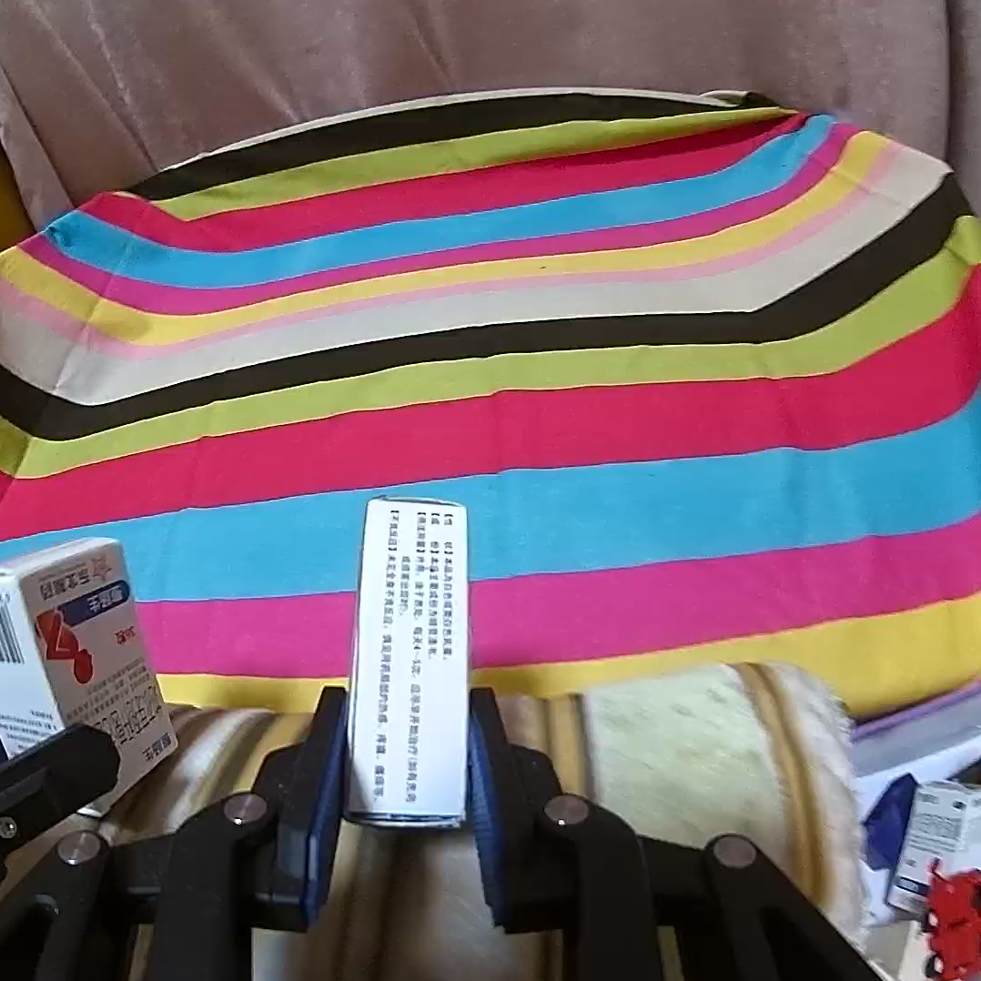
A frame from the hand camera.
- What distance separates the barcode box near (64, 662) from the camera in cm? Number only.
= 12.1
- Before I do anything, I need to know how wide the narrow white box near (412, 662) is. (in cm) Number only.
= 2.4
- How far does the camera sit from the narrow white box near (412, 662) in cm? Number only.
= 11.2
